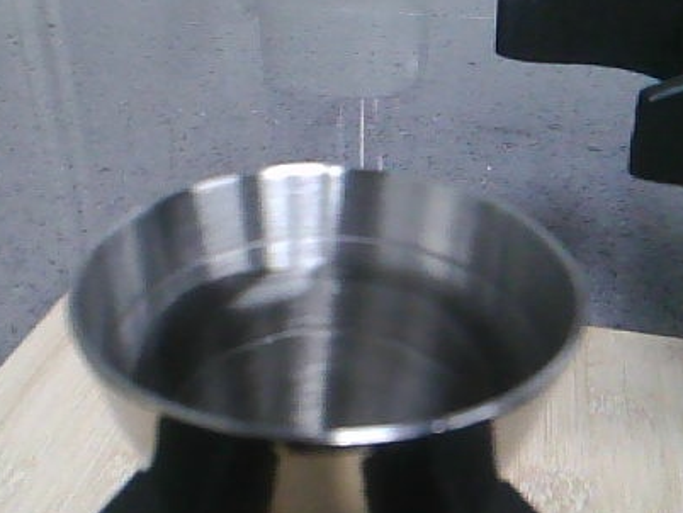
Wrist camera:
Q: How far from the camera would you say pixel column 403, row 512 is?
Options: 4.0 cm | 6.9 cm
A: 6.9 cm
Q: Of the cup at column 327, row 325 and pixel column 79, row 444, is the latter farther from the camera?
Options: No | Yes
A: Yes
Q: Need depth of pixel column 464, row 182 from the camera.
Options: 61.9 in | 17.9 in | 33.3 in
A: 17.9 in
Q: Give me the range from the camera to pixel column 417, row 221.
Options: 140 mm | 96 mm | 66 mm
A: 96 mm
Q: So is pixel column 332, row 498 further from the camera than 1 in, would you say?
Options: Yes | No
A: Yes
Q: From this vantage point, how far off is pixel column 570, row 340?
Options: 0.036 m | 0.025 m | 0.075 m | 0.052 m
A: 0.075 m
